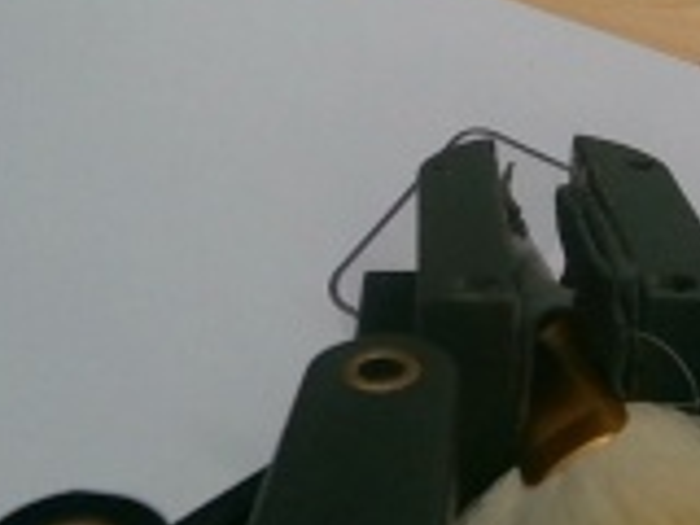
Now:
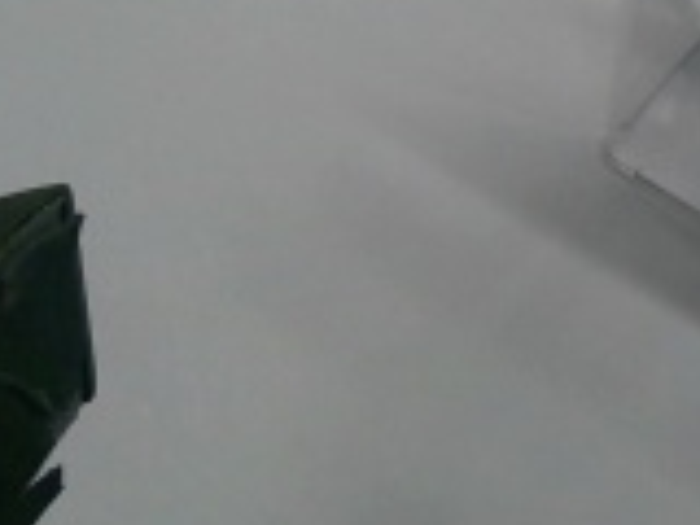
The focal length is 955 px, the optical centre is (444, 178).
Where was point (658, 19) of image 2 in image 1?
hidden
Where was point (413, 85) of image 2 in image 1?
[238, 409]
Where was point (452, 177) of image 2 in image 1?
hidden
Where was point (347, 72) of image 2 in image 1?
[183, 401]
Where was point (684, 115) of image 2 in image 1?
hidden
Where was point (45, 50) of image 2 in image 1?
out of view
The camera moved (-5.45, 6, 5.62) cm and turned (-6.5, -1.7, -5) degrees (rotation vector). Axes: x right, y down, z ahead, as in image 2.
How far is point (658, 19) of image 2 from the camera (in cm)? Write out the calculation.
Same point in image 1: hidden, so can't triangulate
Estimated depth: about 19.4 cm
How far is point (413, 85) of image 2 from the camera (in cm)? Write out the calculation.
Same point in image 1: (238, 409)
Lens distortion: small
Corrected for the turn = (238, 409) rotated by (6.5, 1.7, 5) degrees = (257, 279)
Disparity in y = 279 - 85 = 194 px
Pixels from centre = 279 - 178 = 101 px
Depth = (focal length * move down - pixels from centre * move ahead) / disparity = (955 * 6 - 101 * 5.62) / 194 = (5730 - 567.62) / 194 = 5162.38 / 194 = 26.6 cm
